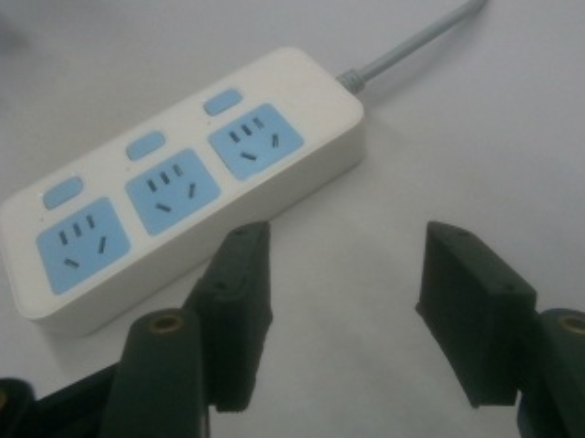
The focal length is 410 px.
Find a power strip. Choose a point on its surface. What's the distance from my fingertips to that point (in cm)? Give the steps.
Where the fingertips would meet: pixel (343, 249), depth ≈ 11.2 cm
Power strip: pixel (125, 219), depth ≈ 17.2 cm
Forward = object depth - fingertip depth = 17.2 - 11.2 = 6.0 cm
Right of the fingertips ≈ -8.7 cm
Down from the fingertips ≈ -0.9 cm
Total distance = sqrt(forward^2 + right^2 + down^2) = sqrt(6.0^2 + (-8.7)^2 + (-0.9)^2) = 10.6 cm
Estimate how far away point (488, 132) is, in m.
0.208
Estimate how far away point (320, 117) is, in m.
0.187
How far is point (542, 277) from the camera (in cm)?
16.9
